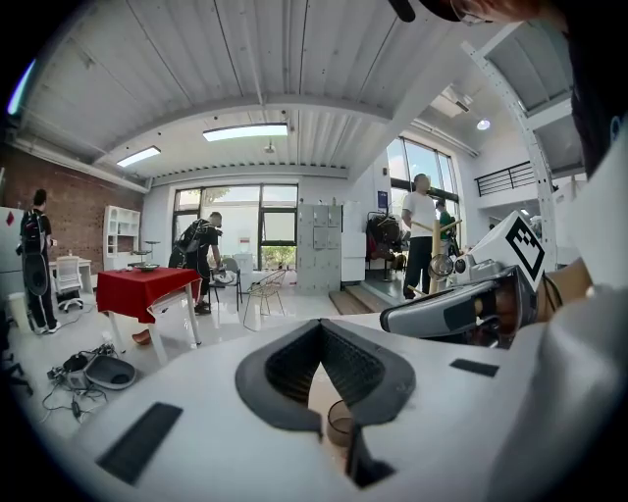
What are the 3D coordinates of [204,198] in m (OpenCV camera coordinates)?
(-2.982, -1.302, 3.274)

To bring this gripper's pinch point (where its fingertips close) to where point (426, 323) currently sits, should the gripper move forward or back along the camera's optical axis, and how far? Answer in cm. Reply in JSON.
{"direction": "back", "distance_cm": 1.9}

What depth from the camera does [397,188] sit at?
13.157 feet

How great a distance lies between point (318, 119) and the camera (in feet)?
5.94

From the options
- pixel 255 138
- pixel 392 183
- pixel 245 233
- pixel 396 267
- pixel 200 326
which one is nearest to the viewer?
pixel 200 326

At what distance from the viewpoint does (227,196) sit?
3366 mm

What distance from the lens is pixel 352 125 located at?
75.50 inches

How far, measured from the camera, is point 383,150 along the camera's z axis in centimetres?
215.5

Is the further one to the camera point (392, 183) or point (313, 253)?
point (392, 183)

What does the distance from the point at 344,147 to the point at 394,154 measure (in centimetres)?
264.5

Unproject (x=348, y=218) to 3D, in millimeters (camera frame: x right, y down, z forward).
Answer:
(657, -613, 3012)

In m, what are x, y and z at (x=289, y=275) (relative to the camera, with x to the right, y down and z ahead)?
(-0.582, 0.589, 3.108)

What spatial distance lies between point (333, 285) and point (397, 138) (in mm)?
5224

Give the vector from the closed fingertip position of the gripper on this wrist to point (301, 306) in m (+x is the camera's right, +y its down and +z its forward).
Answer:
(-0.271, 0.949, 2.302)

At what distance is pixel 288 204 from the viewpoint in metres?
3.61

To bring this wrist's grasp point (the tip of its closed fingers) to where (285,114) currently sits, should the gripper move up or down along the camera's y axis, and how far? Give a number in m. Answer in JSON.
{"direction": "up", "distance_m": 1.965}

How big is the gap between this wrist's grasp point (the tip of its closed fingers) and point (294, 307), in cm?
247.4

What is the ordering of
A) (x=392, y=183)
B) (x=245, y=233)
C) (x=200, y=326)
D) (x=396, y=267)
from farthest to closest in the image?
(x=392, y=183), (x=396, y=267), (x=245, y=233), (x=200, y=326)

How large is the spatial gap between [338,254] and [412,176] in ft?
12.48

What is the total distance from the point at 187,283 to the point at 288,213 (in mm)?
2854

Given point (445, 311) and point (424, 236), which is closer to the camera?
point (445, 311)

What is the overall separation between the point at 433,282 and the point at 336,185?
139.13 inches

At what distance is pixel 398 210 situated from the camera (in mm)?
3977

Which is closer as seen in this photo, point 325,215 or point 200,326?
point 200,326

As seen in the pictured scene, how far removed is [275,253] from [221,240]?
4.705 ft

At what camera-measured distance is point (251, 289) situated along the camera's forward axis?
113.65 inches

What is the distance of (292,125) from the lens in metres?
1.92
